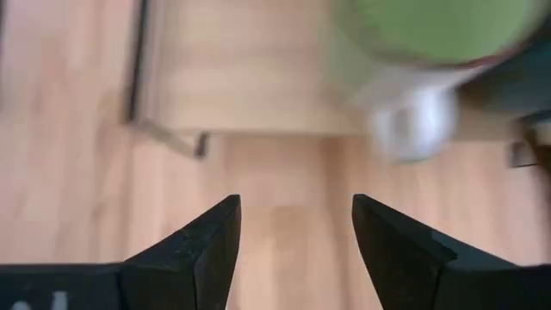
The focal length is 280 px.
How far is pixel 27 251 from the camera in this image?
1.165 feet

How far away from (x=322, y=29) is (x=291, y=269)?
0.268 meters

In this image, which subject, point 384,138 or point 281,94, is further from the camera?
point 281,94

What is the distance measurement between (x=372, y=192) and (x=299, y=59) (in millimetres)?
204

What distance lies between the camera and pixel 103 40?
39.8 centimetres

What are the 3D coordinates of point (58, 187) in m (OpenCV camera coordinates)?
(-0.286, 0.041, 0.367)

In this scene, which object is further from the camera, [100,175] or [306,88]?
[100,175]

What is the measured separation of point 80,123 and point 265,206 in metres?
0.278

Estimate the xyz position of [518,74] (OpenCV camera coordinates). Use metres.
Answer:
(0.125, -0.042, 0.141)

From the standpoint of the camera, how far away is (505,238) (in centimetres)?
33.7

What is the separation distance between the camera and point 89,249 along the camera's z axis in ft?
1.160

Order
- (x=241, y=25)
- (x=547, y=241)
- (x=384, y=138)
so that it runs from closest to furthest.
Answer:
1. (x=384, y=138)
2. (x=241, y=25)
3. (x=547, y=241)

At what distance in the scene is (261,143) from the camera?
0.368 m

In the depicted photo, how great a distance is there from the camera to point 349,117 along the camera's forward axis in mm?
220

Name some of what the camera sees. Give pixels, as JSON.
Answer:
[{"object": "green mug", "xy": [430, 34]}]

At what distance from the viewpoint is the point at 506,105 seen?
6.46 inches

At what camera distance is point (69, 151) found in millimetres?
374

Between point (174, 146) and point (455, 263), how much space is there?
358 mm
